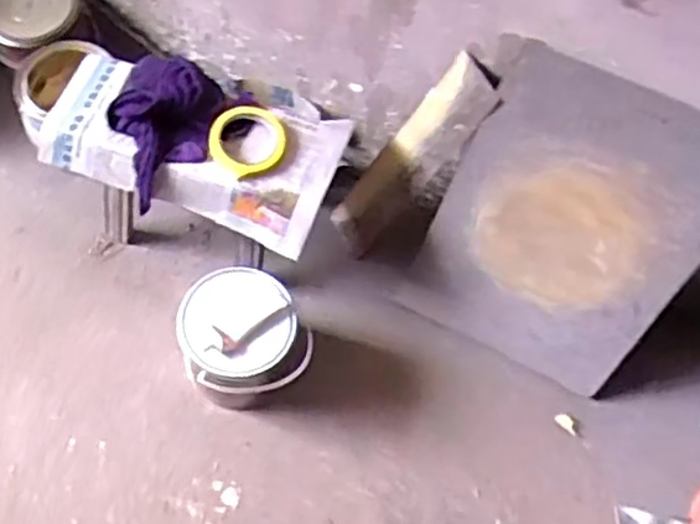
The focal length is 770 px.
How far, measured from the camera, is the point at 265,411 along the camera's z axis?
110.2cm

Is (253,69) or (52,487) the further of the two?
(253,69)

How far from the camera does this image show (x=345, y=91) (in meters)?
1.179

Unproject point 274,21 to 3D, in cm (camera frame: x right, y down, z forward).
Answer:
(-10.9, -34.4, 108.3)

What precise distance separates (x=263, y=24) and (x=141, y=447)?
0.632 metres

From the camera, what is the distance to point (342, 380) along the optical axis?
3.823 feet

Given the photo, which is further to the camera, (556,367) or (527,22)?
(556,367)

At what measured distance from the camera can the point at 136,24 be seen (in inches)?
48.75

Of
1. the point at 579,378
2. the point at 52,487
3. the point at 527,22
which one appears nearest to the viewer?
the point at 527,22

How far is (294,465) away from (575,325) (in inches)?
17.19

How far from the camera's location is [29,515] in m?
1.001

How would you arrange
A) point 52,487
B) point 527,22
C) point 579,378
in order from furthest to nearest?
point 579,378 > point 52,487 > point 527,22

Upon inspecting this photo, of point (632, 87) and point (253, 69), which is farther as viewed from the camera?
point (253, 69)

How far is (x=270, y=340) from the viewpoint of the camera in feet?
3.233

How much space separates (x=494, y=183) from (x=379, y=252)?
28.6 centimetres

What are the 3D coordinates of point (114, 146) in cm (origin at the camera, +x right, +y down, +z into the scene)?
(-31.1, -15.2, 97.7)

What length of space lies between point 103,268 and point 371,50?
1.743ft

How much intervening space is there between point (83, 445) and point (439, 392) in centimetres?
52.0

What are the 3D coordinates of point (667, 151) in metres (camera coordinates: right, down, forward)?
(0.361, -0.129, 0.943)

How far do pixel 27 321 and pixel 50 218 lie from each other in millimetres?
179

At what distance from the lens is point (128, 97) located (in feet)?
3.173

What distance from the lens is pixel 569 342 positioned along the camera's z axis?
113.5 centimetres

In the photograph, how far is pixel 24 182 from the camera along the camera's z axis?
4.074 ft
